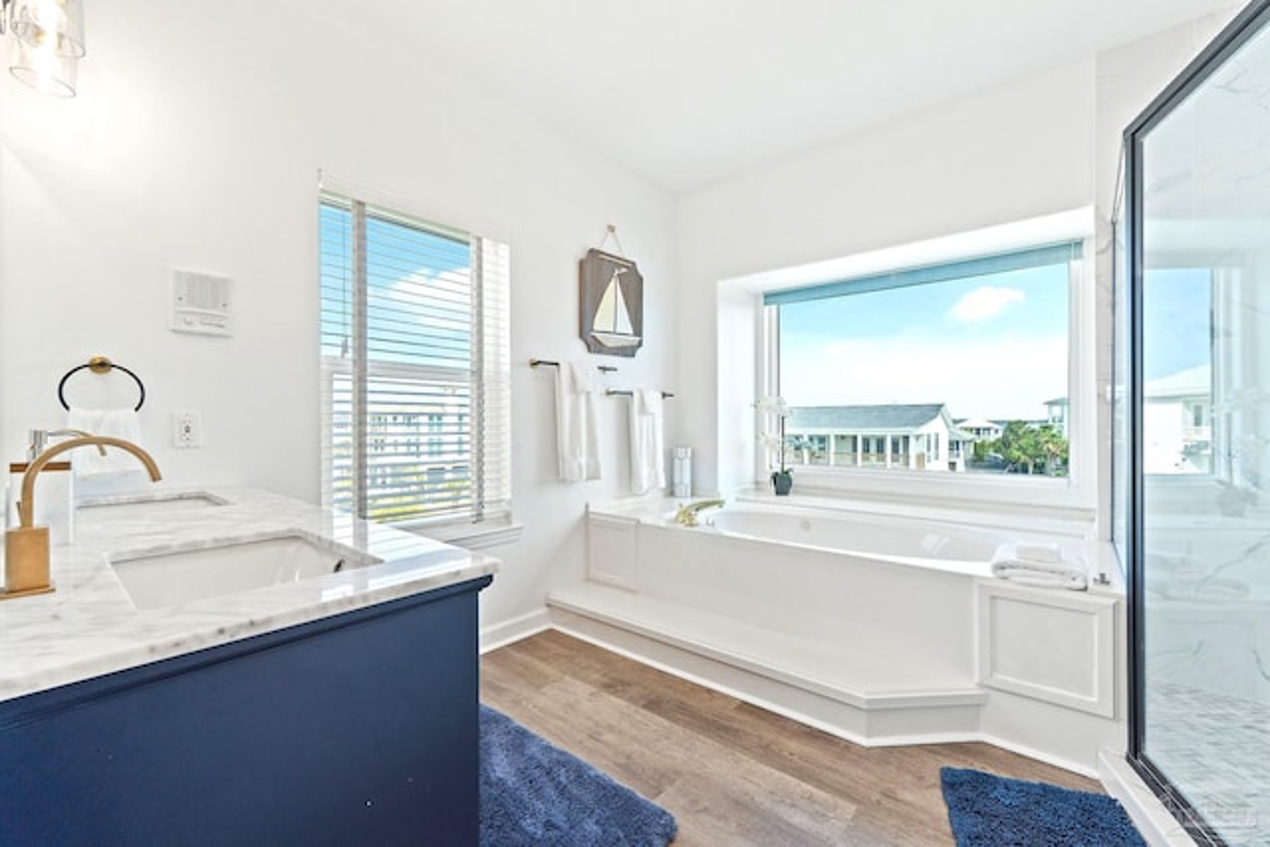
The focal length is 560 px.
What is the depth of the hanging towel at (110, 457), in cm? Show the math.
Endpoints: (67, 424), (141, 425)
Physical size ≈ 20.3 cm
Size in the image = sqrt((141 - 67)^2 + (425 - 424)^2) = 74 px
Distance = focal length * physical size / size in the image = 560 * 20.3 / 74 = 153.6 cm
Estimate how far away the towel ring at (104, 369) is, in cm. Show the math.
Endpoints: (56, 387), (145, 387)
Physical size ≈ 25.3 cm
Size in the image = 145 - 56 = 89 px
Distance = focal length * physical size / size in the image = 560 * 25.3 / 89 = 159.2 cm
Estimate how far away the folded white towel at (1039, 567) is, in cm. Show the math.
Endpoints: (990, 562), (1088, 574)
Physical size ≈ 32.2 cm
Size in the image = sqrt((1088 - 990)^2 + (574 - 562)^2) = 99 px
Distance = focal length * physical size / size in the image = 560 * 32.2 / 99 = 182.1 cm
